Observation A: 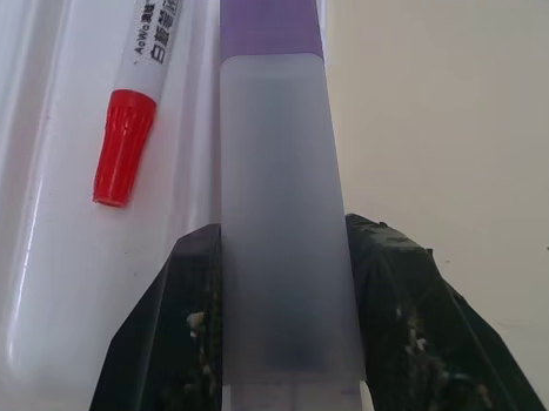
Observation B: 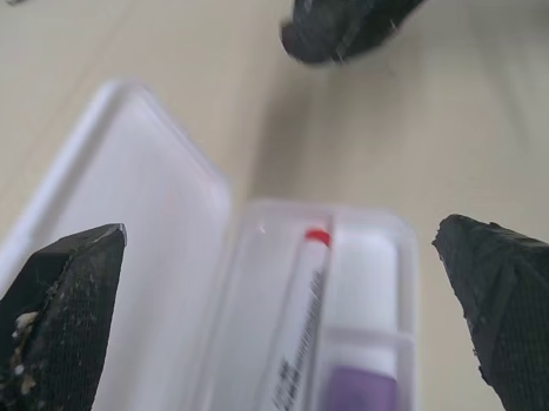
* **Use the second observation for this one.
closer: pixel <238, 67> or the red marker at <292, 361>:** The red marker at <292, 361>
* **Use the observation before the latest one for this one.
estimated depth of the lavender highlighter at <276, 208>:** 0.09 meters
